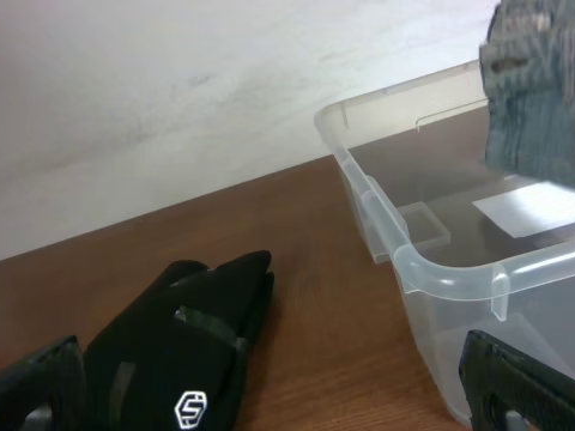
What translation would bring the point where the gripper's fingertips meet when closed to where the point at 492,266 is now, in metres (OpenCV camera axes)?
(0.082, -0.015, 0.055)

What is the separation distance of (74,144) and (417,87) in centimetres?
48.1

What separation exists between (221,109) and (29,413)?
0.538 meters

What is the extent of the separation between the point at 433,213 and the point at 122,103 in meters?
0.443

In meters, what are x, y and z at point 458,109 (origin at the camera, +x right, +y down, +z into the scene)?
(0.166, -0.104, 0.384)

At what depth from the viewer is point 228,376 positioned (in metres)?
0.272

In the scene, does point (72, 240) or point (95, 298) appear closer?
point (95, 298)

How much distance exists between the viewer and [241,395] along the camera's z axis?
274 mm

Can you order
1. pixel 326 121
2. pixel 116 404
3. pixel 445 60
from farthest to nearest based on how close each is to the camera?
pixel 445 60, pixel 326 121, pixel 116 404

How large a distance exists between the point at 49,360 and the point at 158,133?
53.8cm

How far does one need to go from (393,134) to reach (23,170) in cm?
53.8

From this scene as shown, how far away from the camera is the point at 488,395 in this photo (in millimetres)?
85

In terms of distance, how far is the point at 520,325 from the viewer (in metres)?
0.173

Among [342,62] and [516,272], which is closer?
[516,272]

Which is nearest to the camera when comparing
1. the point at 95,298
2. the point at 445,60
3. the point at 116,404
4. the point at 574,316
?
the point at 574,316

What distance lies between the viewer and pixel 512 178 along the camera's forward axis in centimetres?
42.3

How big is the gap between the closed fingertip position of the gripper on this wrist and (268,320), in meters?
0.261

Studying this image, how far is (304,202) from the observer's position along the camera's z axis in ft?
1.686

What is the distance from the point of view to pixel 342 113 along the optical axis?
372 mm

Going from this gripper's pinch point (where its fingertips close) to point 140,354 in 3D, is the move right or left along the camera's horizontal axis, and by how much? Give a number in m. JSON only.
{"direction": "left", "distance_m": 0.100}

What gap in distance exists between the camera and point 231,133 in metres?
0.591

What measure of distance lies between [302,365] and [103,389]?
0.464 ft

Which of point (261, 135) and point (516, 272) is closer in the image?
point (516, 272)

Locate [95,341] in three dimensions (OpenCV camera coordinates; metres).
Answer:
(-0.152, 0.100, 0.301)

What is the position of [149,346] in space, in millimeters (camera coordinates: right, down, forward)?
(-100, 94, 275)

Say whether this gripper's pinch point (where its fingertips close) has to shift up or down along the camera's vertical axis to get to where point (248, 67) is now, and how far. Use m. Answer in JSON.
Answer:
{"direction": "up", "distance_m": 0.244}

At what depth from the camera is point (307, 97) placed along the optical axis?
1.907 ft
